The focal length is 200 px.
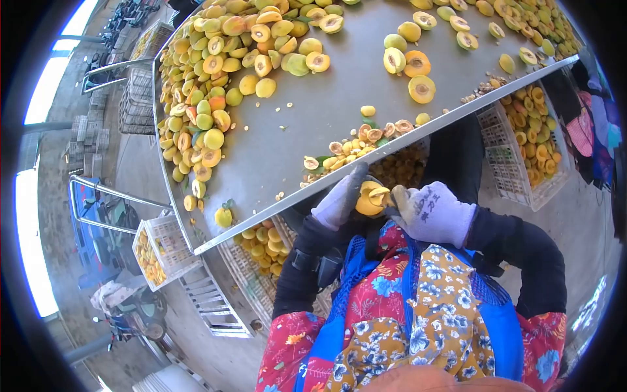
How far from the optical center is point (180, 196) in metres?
0.621

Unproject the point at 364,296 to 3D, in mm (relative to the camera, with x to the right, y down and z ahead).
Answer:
(61, 146, 254)

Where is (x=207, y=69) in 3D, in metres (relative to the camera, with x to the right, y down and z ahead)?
(-0.347, -0.377, 0.442)

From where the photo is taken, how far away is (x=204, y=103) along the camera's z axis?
469 mm

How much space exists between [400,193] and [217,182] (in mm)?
528

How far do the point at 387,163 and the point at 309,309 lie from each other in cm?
54.2

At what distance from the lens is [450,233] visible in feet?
0.798

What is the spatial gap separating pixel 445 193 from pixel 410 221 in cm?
7.1

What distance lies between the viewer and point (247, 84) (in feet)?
1.548

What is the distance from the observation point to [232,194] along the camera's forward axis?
55.4 centimetres

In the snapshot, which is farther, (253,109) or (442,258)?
(253,109)

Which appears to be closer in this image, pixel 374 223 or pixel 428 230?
pixel 428 230

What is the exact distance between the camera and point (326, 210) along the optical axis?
0.330 m

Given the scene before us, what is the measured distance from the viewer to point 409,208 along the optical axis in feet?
0.871

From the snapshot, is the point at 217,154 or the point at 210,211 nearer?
the point at 217,154

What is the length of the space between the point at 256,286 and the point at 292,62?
897 millimetres

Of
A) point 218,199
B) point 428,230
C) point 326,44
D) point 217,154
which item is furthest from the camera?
point 218,199

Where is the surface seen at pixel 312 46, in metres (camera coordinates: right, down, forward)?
(-0.026, -0.371, 0.402)

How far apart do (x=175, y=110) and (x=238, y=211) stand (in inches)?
16.77

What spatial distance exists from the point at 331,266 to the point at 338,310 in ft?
0.296

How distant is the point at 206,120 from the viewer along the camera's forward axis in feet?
1.589

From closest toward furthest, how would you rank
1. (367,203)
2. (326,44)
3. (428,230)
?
(428,230)
(367,203)
(326,44)

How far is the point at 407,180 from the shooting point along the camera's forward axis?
704 millimetres
